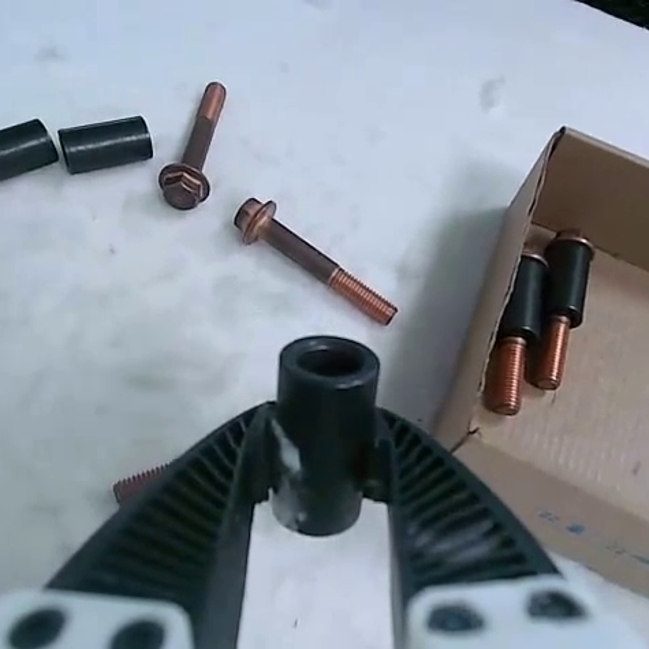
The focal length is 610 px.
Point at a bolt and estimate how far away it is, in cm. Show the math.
Location: (253, 219)
Opposite edges: (239, 211), (372, 289)
Apparent size = √((372 - 239)² + (289 - 211)²) = 154 px
Physical size ≈ 6.2 cm
Distance from the camera = focal length × physical size / apparent size = 610 × 6.2 / 154 = 24.6 cm
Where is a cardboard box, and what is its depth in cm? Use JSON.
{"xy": [636, 470], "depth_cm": 23.7}
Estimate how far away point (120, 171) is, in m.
0.263
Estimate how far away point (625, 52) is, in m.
0.378
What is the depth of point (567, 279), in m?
0.255
